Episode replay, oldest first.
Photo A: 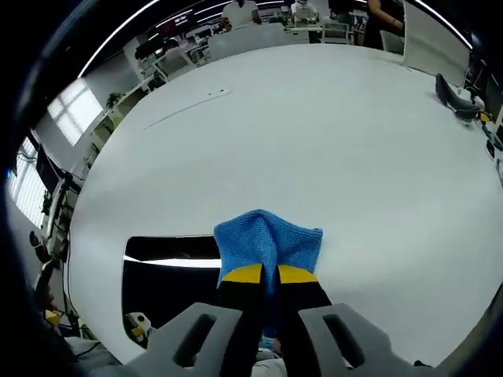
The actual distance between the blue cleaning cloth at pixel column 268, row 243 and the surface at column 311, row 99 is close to 0.269 m.
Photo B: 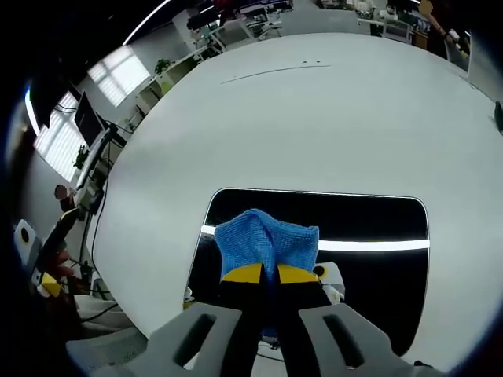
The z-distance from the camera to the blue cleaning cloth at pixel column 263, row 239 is 0.107 m.
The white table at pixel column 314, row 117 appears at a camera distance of 0.206 m.
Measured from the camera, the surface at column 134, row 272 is 0.184 m away.
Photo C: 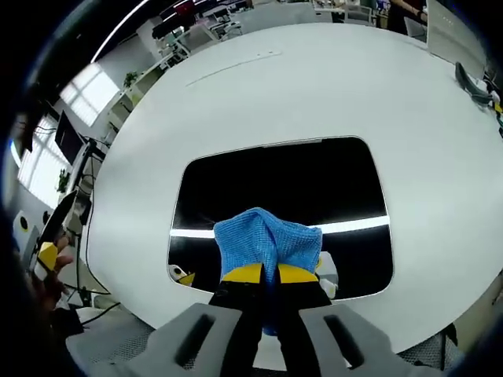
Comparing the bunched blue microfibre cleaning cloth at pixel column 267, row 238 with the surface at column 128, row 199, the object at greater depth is the surface at column 128, row 199.
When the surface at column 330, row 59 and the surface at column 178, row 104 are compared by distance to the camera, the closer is the surface at column 330, row 59.
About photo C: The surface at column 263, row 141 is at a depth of 0.195 m.
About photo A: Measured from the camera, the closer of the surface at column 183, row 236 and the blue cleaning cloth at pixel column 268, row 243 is the blue cleaning cloth at pixel column 268, row 243.
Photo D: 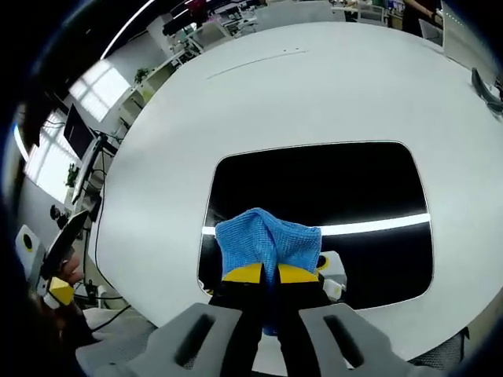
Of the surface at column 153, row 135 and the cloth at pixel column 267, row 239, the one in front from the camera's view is the cloth at pixel column 267, row 239.
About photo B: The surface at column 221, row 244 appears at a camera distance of 0.121 m.
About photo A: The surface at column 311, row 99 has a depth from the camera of 0.258 m.
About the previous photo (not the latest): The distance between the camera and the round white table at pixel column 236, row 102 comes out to 0.259 m.
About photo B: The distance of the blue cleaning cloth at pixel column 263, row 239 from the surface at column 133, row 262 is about 0.241 m.
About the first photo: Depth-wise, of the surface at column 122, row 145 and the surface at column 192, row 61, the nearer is the surface at column 122, row 145.
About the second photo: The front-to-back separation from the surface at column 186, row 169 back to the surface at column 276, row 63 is 0.120 m.
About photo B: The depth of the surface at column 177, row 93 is 0.553 m.
